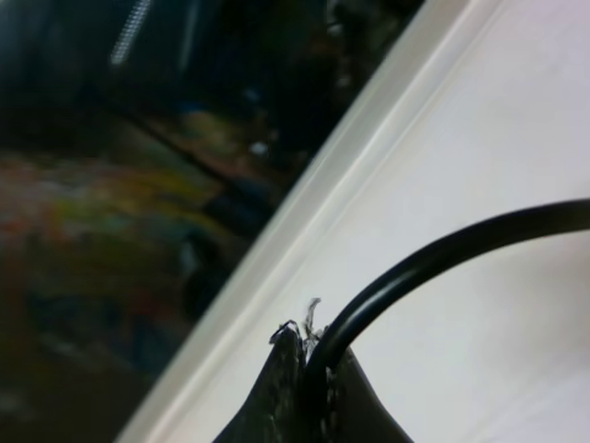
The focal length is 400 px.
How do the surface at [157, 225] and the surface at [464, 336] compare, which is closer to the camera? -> the surface at [464, 336]
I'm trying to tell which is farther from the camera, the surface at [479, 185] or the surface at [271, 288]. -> the surface at [271, 288]
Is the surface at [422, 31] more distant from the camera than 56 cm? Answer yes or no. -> no
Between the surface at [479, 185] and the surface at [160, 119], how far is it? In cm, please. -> 234.9 cm
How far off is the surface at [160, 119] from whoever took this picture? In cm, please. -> 234.3 cm
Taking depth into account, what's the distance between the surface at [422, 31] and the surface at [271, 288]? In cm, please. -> 20.2 cm
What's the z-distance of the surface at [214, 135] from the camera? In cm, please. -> 237.2 cm
